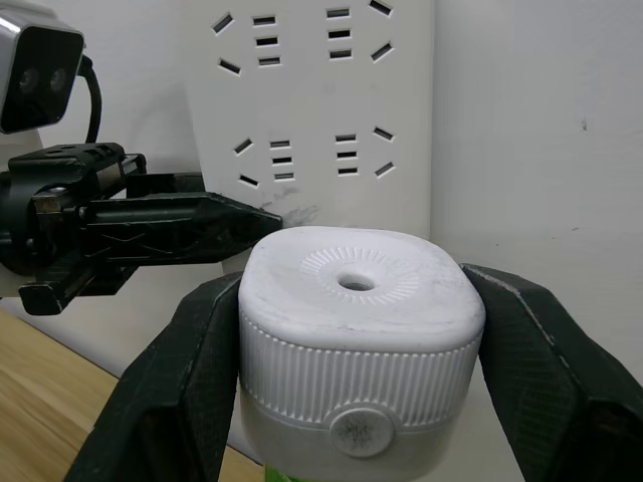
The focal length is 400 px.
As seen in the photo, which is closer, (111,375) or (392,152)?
(392,152)

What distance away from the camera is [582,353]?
6.3 cm

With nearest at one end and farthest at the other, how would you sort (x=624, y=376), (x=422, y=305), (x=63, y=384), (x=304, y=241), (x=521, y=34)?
(x=624, y=376)
(x=422, y=305)
(x=304, y=241)
(x=521, y=34)
(x=63, y=384)

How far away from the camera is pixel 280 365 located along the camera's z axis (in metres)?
0.075

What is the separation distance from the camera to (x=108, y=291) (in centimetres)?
15.7

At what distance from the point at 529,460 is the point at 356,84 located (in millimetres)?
115

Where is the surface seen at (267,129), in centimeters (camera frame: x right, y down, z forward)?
(-2.1, -4.1, 14.0)

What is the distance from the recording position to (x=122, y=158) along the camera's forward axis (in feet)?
0.576

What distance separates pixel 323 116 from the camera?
13.8 centimetres

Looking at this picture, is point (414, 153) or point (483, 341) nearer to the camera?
point (483, 341)

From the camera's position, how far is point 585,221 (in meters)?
0.159

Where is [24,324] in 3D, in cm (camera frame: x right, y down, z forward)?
(-37.0, 9.8, 47.5)

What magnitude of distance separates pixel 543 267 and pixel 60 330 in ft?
1.702

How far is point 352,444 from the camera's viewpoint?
77 millimetres

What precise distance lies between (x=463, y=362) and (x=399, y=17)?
10.6 centimetres

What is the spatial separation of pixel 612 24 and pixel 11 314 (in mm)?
635

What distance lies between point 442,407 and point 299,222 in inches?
3.69

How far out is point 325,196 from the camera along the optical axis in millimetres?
151

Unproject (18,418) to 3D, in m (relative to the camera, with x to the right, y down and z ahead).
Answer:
(-0.286, 0.161, 0.361)

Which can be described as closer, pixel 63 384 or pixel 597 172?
pixel 597 172

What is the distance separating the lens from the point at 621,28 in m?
0.131

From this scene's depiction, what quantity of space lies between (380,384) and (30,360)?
49.1 centimetres

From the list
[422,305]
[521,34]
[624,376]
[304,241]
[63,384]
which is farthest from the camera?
[63,384]
